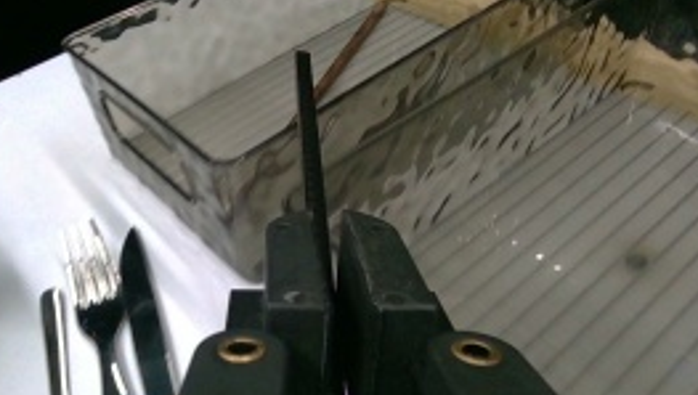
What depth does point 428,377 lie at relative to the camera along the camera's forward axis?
0.069m

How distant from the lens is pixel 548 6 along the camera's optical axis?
324 millimetres

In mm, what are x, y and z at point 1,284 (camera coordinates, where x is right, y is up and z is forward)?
(-177, -45, 271)

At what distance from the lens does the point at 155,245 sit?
0.941 ft

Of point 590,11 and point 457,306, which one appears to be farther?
point 590,11

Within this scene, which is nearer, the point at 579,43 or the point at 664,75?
the point at 579,43

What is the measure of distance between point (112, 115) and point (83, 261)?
7.8cm

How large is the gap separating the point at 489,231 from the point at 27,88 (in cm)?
33.8

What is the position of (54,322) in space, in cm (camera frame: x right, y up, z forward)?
(-13.7, -5.8, 25.1)

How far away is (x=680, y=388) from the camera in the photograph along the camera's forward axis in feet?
0.743

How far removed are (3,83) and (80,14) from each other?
16.8cm

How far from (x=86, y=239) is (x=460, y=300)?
0.190 metres

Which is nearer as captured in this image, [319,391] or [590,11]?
[319,391]

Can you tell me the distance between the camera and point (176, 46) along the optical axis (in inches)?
13.52

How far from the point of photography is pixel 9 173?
1.092 ft

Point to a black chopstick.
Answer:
(309, 123)

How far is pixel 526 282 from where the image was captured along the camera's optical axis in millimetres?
262

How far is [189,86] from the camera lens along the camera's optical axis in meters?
0.363
